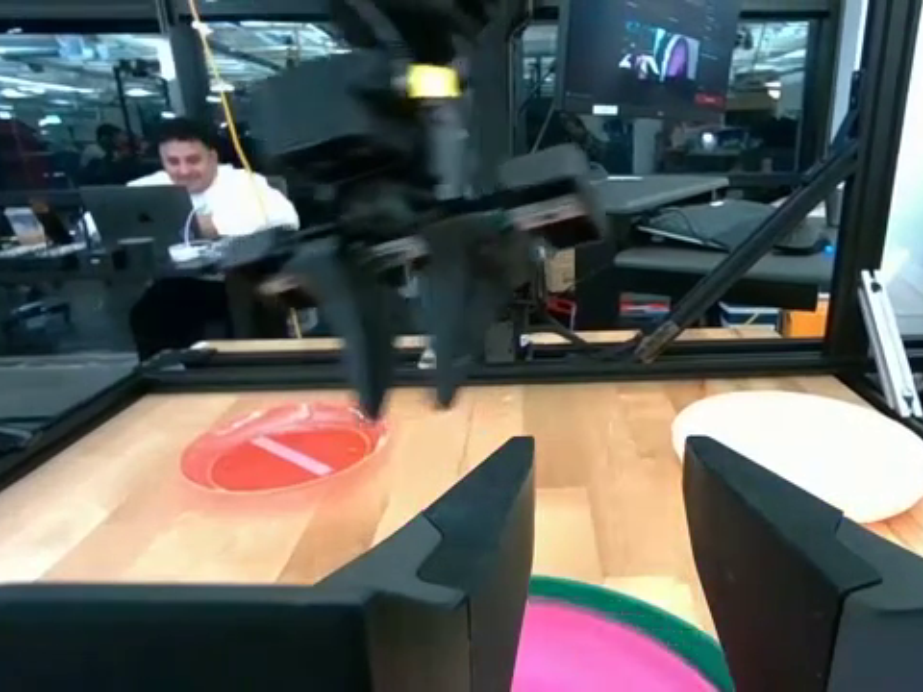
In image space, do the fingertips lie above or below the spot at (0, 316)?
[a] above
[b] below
[b] below
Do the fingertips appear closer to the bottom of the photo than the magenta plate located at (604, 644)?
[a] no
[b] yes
[a] no
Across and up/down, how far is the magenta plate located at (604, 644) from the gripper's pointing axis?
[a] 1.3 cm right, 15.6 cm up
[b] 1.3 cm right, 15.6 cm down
[b] 1.3 cm right, 15.6 cm down
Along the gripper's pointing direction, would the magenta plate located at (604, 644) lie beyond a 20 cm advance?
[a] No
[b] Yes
[a] No
